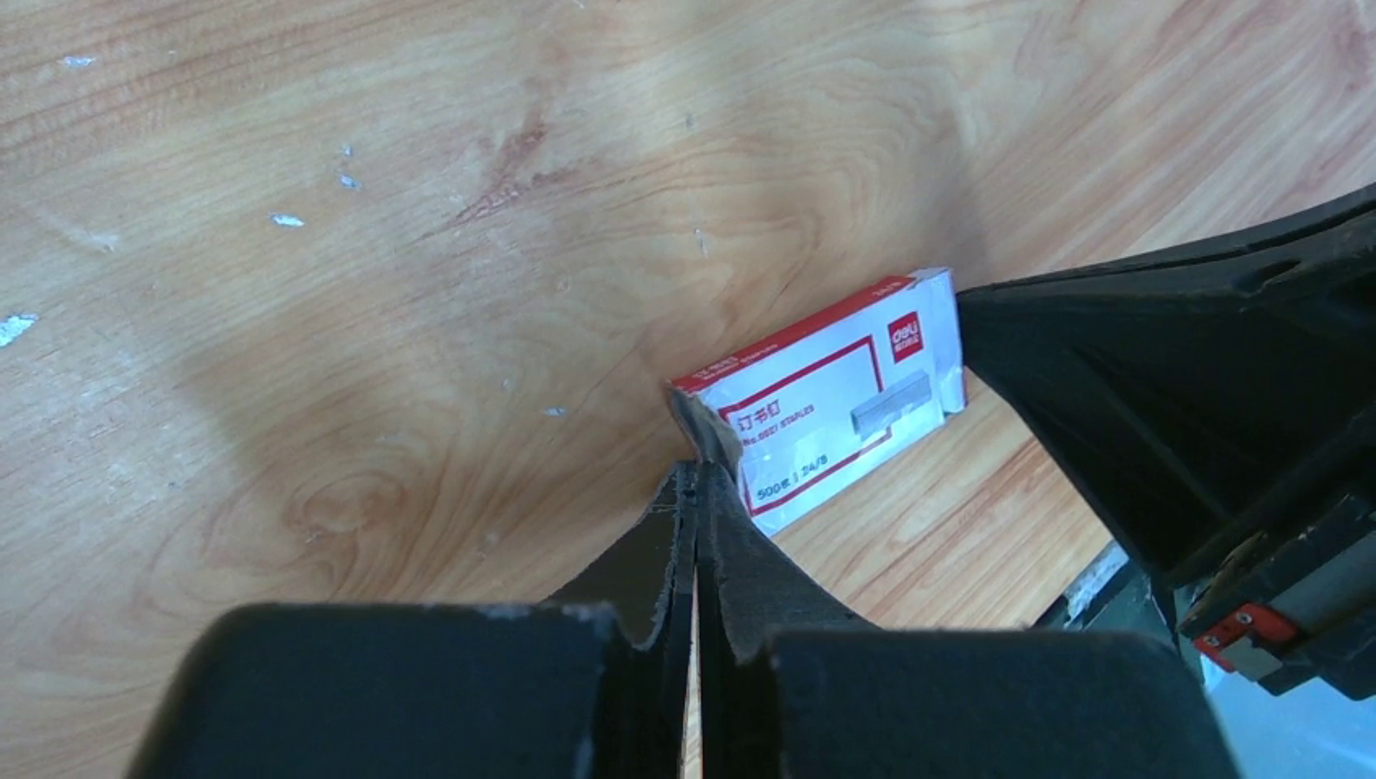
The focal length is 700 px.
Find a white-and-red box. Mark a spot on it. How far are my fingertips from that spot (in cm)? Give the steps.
Where the fingertips would meet: pixel (693, 478), depth ≈ 14.9 cm
White-and-red box: pixel (815, 404), depth ≈ 15.4 cm
Ahead = object depth − fingertip depth = 15.4 − 14.9 = 0.5 cm
Right of the fingertips ≈ 2.7 cm
Down from the fingertips ≈ -1.5 cm
Total distance = √(ahead² + right² + down²) = √(0.5² + 2.7² + (-1.5)²) = 3.1 cm
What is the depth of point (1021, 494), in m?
0.223
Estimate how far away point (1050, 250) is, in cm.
20.7
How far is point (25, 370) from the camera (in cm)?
9.4
